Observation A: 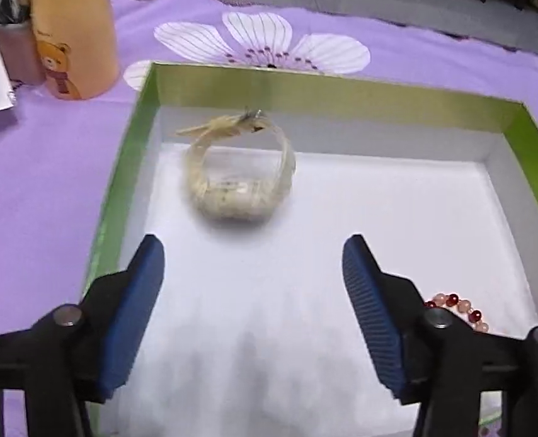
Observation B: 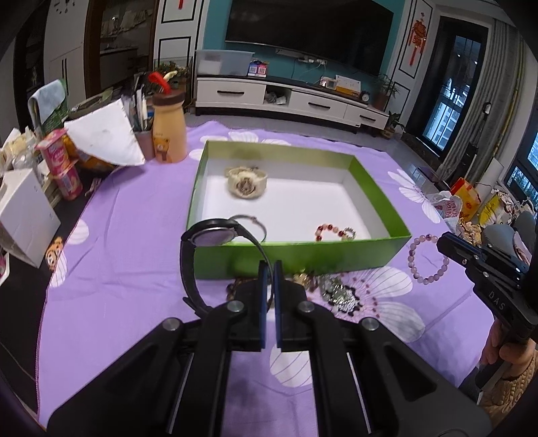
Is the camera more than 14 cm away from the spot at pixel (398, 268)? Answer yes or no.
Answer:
yes
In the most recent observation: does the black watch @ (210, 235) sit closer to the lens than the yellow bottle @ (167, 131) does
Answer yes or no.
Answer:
yes
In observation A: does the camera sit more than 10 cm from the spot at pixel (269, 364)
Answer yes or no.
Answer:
yes
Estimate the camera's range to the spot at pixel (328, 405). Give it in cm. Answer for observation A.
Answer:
19.2 cm
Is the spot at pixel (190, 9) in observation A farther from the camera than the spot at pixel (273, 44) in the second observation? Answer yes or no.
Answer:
no
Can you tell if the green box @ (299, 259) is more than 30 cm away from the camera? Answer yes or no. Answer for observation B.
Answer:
no
